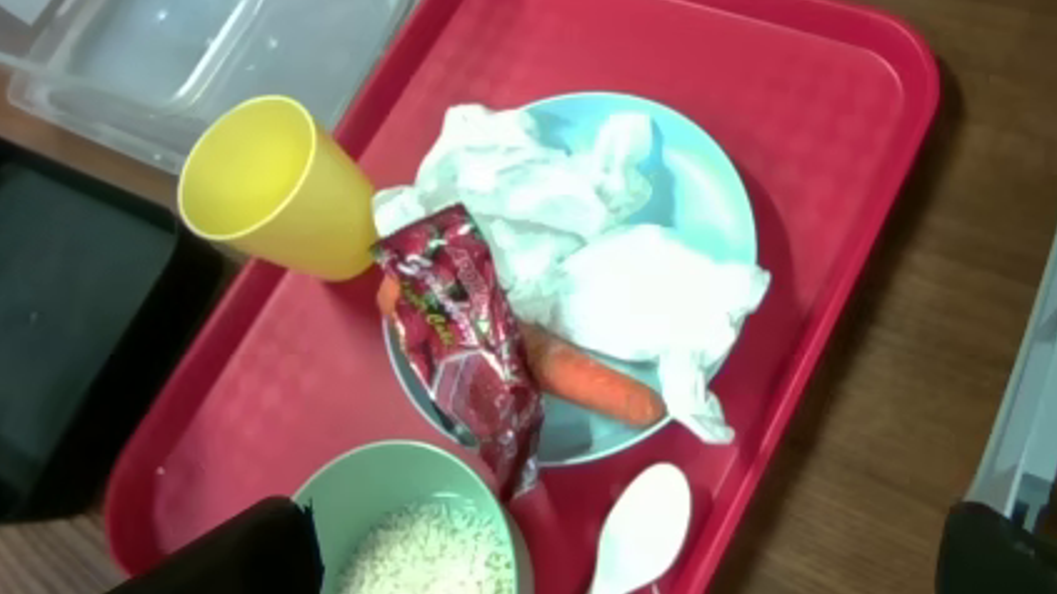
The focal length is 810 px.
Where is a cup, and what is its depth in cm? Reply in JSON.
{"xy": [298, 215], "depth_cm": 37.1}
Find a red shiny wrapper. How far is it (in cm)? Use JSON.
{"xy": [456, 320], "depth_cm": 35.1}
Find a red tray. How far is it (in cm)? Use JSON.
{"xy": [555, 16], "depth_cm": 46.7}
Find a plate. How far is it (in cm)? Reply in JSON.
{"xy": [698, 205], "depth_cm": 38.3}
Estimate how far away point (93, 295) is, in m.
0.493
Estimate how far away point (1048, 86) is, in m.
0.365
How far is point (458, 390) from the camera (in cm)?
35.0
